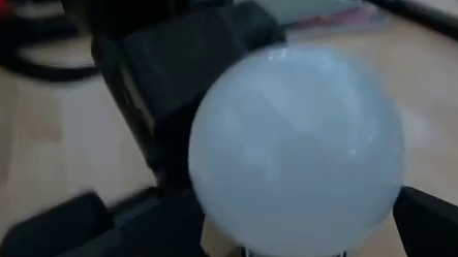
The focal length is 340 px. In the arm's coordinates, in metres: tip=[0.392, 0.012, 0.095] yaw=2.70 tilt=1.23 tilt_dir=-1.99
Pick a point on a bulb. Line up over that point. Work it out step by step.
Bulb: pixel (296, 145)
Where the gripper would land: (300, 193)
Offset right in the image ~ -0.002 m
Offset up in the image ~ -0.011 m (measured in the arm's xy plane; from this camera angle, the point appears above the landing spot)
Image right, in the arm's axes = (cos(yaw), sin(yaw)) = (cos(2.70), sin(2.70)) = (-0.904, 0.427)
Image up, in the arm's axes = (-sin(yaw), cos(yaw)) = (-0.427, -0.904)
Move = offset right * image right + offset up * image up = -0.002 * (-0.904, 0.427) + (-0.011) * (-0.427, -0.904) = (0.007, 0.009) m
Target = tip + move = (0.392, 0.012) + (0.007, 0.009) = (0.399, 0.021) m
Length of the move = sqrt(0.007**2 + 0.009**2) = 0.011 m
Lined up already (within 0.02 m)? 0.011 < 0.02, so yes
